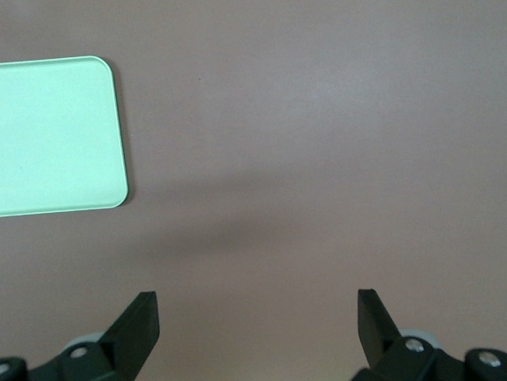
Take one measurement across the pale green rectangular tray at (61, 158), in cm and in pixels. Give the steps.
True span ≈ 26.7 cm
Edge pixels: (51, 60), (63, 210)
Apparent span = √((63 − 51)² + (210 − 60)²) = 150 px
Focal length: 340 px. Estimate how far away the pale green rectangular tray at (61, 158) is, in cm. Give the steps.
Depth = focal length × true span / apparent span = 340 × 26.7 / 150 = 60.5 cm
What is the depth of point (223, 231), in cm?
62.4
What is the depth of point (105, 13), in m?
0.576
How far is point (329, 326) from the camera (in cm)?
64.7
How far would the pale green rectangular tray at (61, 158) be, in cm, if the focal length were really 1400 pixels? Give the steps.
Depth = focal length × true span / apparent span = 1400 × 26.7 / 150 = 249.2 cm
